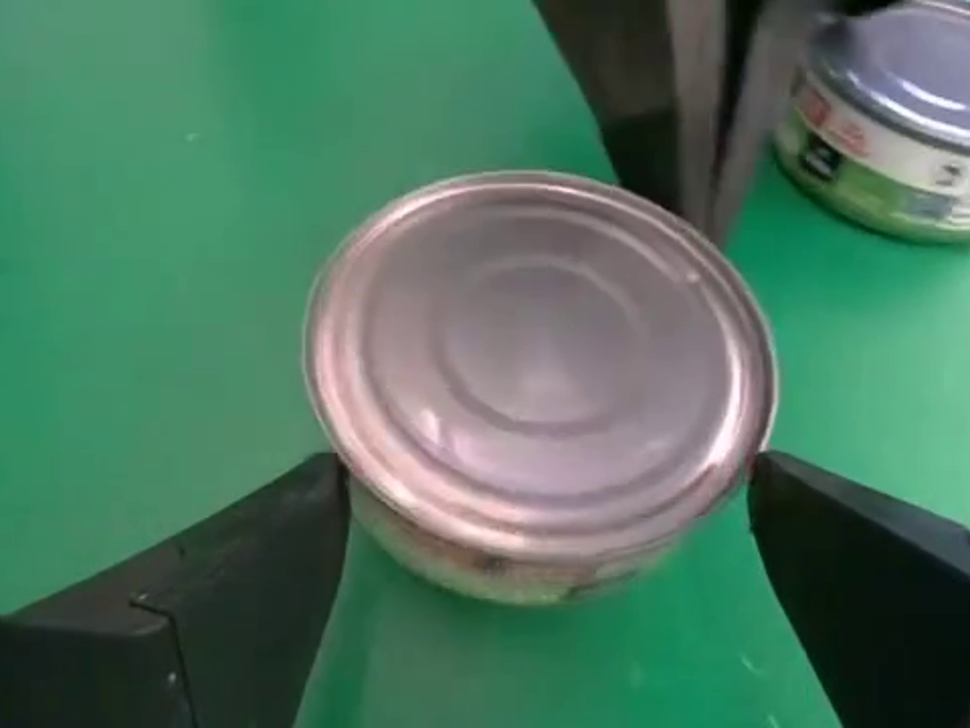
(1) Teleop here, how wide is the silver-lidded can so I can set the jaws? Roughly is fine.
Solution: About 8 cm.
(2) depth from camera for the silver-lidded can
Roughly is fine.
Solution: Close to 11 cm.
